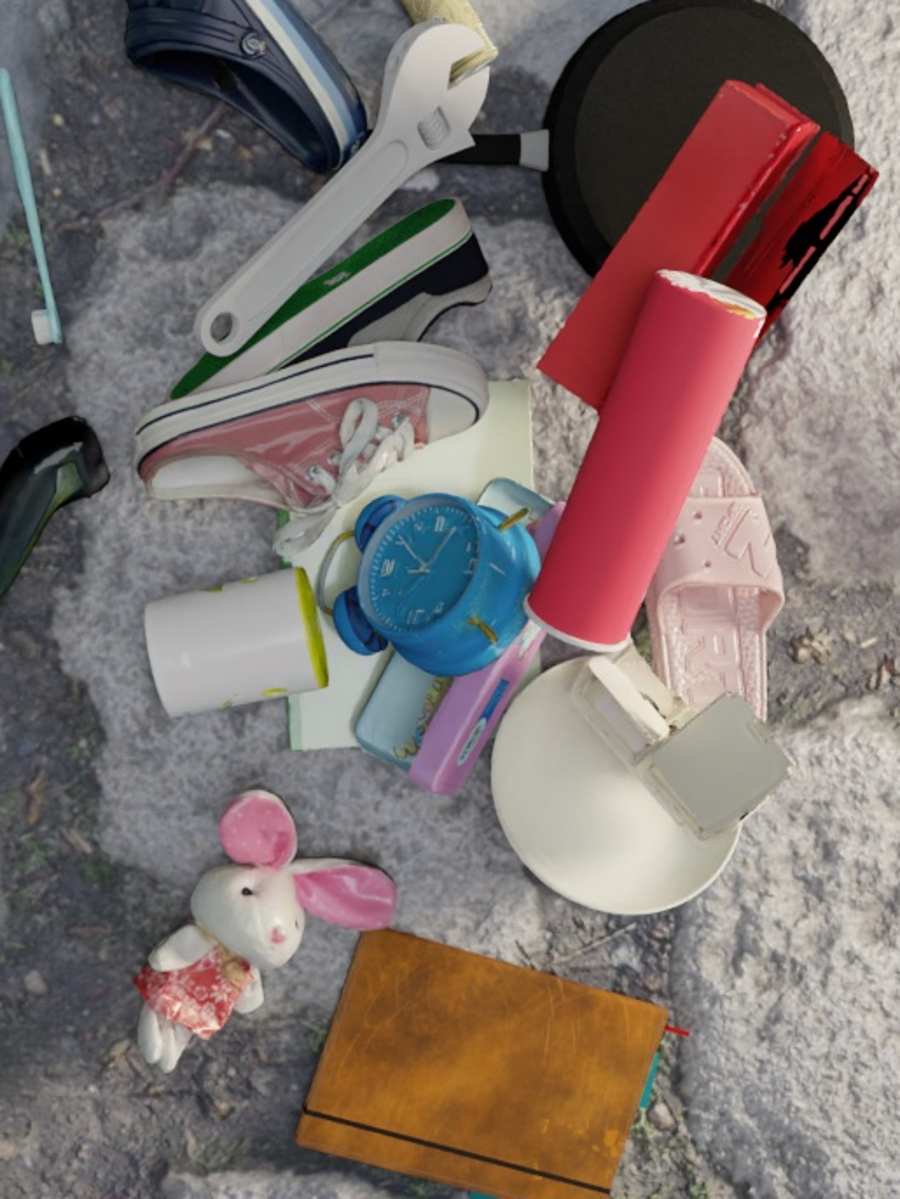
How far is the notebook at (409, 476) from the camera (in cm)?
111.3
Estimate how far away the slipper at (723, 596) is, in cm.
110.5
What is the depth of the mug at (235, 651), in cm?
105.6
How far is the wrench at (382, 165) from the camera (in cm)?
102.4
